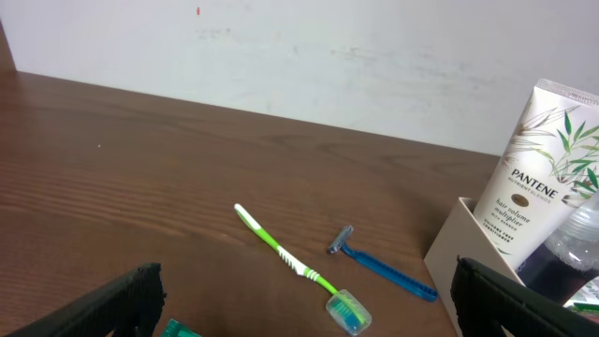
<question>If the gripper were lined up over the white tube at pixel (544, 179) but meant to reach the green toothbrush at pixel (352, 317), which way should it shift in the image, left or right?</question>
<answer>Left.</answer>
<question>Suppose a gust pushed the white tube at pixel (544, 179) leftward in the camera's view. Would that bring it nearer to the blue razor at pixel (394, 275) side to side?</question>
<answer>Yes.</answer>
